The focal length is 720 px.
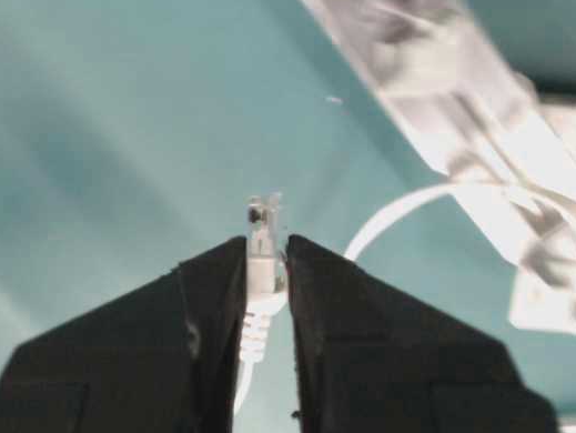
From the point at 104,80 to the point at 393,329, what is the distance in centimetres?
16.3

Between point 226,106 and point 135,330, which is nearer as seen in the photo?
point 135,330

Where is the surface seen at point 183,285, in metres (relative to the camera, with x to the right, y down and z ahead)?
(-0.016, 0.010, 0.107)

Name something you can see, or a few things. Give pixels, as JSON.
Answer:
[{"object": "cable", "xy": [401, 214]}]

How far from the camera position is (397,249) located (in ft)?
0.80

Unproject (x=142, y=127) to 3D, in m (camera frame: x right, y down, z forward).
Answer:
(-0.046, -0.029, 0.230)

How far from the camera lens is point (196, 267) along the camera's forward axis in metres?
0.12

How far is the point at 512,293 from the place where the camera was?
0.814ft

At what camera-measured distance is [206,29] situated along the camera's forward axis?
22.1 centimetres

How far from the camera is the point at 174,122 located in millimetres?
230

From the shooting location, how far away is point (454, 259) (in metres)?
0.24

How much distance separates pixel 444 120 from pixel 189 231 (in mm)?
92

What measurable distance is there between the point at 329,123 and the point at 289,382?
95mm

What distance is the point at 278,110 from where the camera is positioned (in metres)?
0.23

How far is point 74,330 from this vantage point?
8.8 centimetres

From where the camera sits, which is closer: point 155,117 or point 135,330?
point 135,330

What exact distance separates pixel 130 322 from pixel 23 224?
0.16 meters
